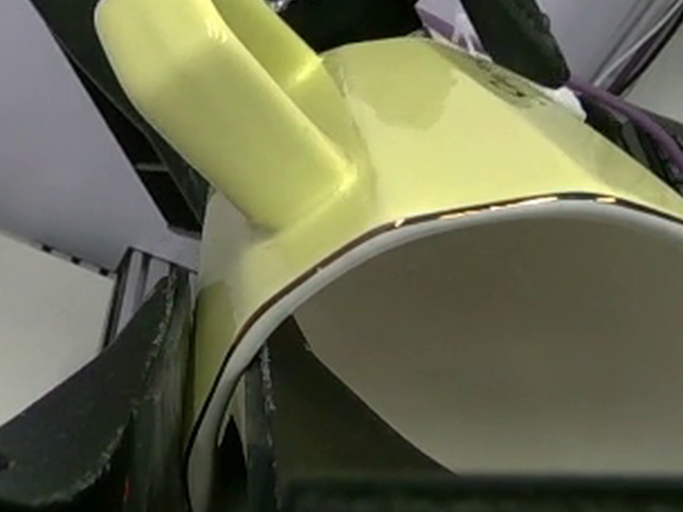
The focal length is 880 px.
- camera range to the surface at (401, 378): 6.7 inches
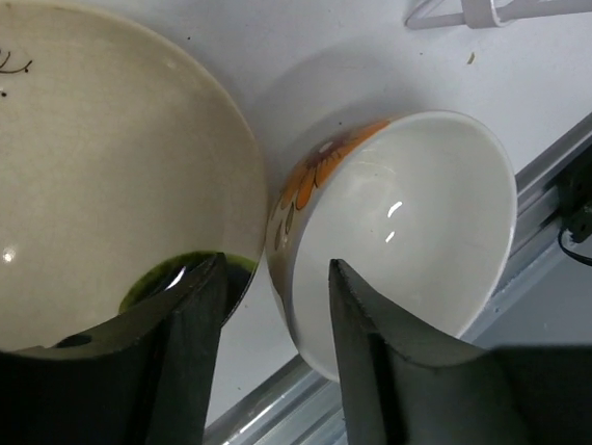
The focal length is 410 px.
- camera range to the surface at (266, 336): 8.8 inches
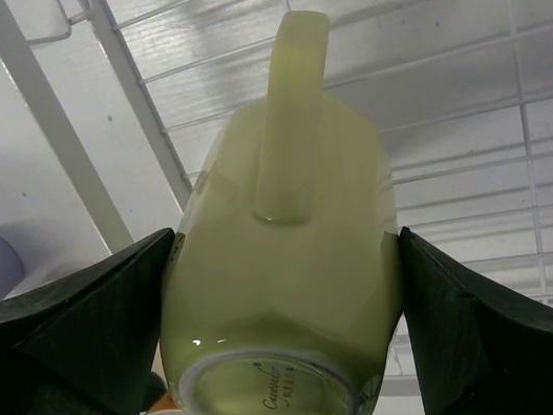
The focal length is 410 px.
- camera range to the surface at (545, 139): 8.2 inches
